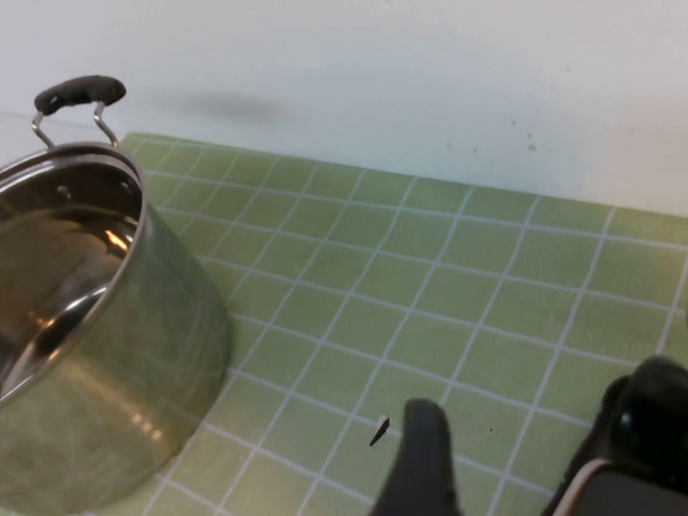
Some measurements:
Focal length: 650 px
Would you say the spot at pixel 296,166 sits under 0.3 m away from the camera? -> nope
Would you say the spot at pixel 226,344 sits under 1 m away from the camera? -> yep
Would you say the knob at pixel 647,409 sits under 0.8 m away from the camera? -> yep
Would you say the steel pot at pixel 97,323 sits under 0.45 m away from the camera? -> yep
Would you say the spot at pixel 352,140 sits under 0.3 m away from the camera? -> nope
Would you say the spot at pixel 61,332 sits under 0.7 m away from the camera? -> yep
